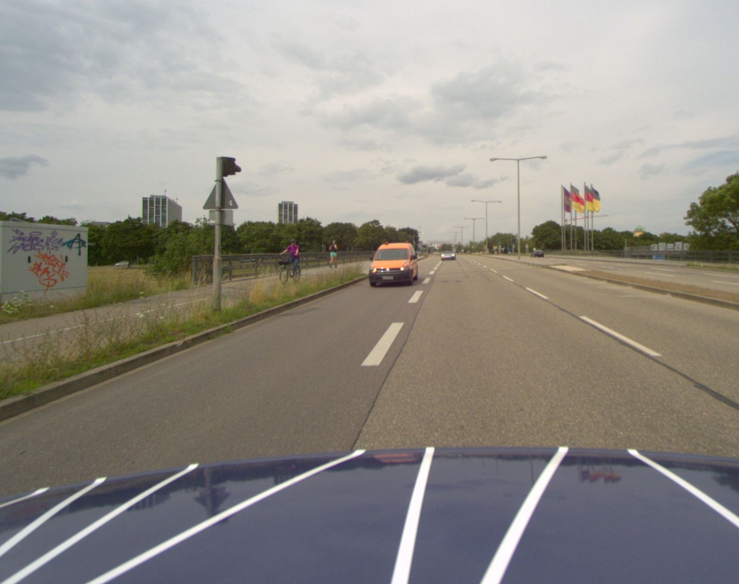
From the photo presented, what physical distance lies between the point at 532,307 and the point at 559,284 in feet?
20.8

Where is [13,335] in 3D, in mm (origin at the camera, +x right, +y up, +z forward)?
(-6412, -720, 8567)

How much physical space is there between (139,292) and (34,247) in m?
2.48

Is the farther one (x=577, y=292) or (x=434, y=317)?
(x=577, y=292)

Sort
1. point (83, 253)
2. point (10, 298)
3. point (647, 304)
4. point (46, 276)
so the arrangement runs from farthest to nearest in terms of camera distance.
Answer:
point (83, 253) > point (46, 276) > point (10, 298) > point (647, 304)

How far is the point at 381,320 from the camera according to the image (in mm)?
9414

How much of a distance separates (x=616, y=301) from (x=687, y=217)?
31.3 meters

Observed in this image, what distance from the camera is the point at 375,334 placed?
7979mm

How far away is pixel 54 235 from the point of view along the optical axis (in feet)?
38.4

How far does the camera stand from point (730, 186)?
26562mm

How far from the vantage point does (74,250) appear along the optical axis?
1228 cm

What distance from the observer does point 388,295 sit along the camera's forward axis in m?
14.1

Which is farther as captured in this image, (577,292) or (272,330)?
(577,292)

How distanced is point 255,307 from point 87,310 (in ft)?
12.6

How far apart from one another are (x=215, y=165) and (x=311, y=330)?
4.03m

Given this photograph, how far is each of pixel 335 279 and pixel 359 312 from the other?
19.9 ft

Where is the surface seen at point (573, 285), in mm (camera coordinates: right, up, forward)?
(8162, 235, 14548)

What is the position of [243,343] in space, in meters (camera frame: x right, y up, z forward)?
(-2.21, -0.91, 7.92)

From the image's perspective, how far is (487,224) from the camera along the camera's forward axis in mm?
70669

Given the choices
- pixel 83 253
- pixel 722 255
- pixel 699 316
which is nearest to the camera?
pixel 699 316

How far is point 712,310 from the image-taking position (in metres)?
8.16

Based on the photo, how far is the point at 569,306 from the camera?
9626 millimetres

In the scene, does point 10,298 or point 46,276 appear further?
point 46,276
